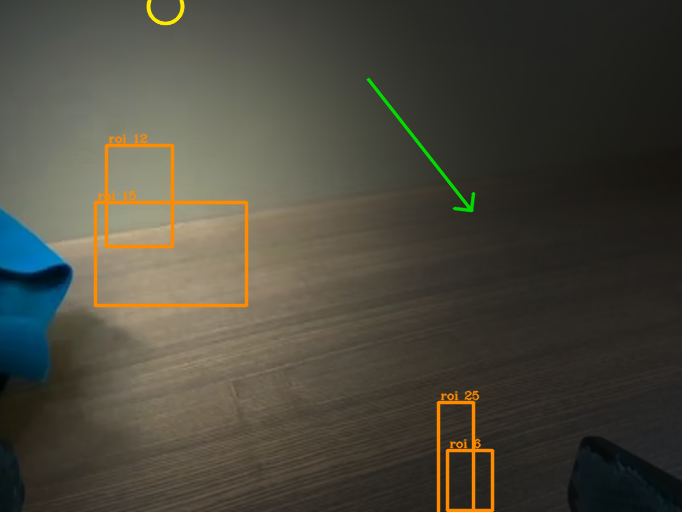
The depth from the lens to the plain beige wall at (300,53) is 575 millimetres.
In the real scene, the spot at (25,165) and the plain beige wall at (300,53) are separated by 290 millimetres, point to point.
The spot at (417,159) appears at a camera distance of 684 millimetres.
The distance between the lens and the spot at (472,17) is 628 millimetres.
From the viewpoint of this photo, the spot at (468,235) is 584 millimetres away.
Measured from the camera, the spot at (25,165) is 521 millimetres away.
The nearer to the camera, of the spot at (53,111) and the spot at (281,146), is the spot at (53,111).
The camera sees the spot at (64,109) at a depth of 514 millimetres.
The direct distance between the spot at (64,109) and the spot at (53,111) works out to 9 millimetres.
